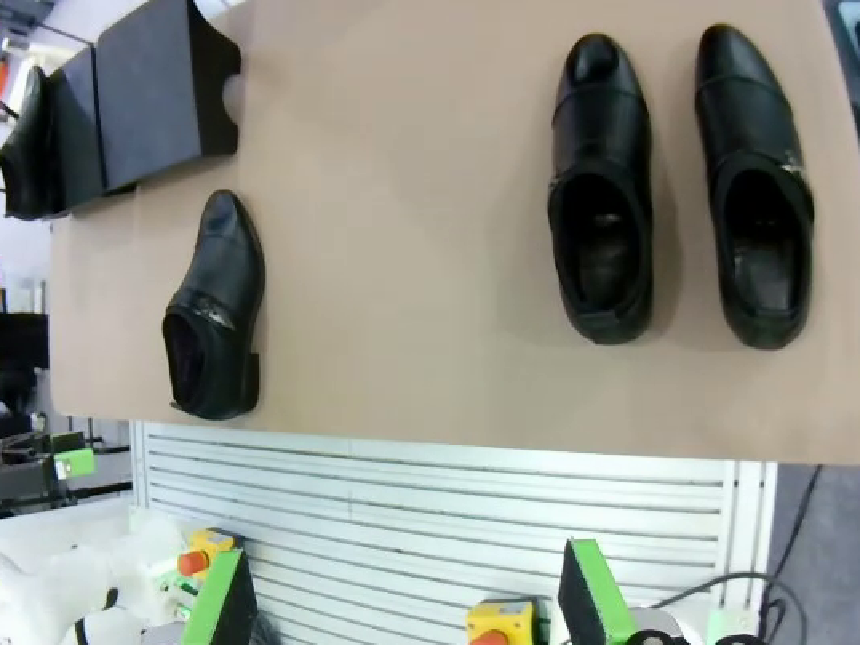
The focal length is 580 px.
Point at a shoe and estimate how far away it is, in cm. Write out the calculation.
Pixel: (215, 303)
Opposite edges: (169, 302), (259, 306)
Span in the image = √((259 - 169)² + (306 - 302)²) = 90 px
Actual span ≈ 10.3 cm
Depth = focal length · actual span / span in the image = 580 · 10.3 / 90 = 66.4 cm
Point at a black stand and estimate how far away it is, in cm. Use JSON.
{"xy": [151, 93], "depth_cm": 63.6}
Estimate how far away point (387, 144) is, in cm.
56.6
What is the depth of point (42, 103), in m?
0.731
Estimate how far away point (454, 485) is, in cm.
70.2
